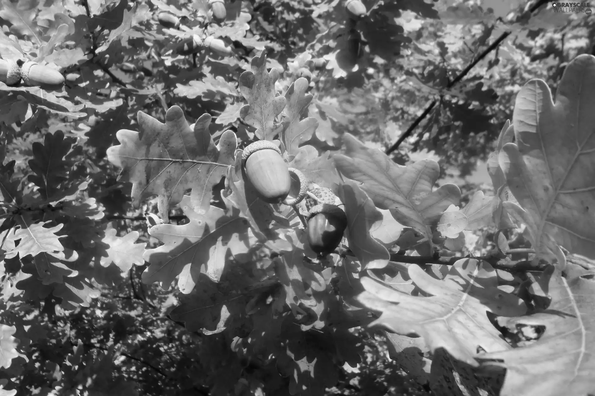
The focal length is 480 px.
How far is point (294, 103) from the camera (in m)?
0.25
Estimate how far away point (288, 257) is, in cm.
22.7
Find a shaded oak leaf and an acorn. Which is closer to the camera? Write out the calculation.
Shaded oak leaf: at (446, 308), depth ~ 17.4 cm
Acorn: at (266, 171), depth ~ 21.3 cm
Depths: 17.4 < 21.3
Closer to the camera: shaded oak leaf
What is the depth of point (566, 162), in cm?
17.6
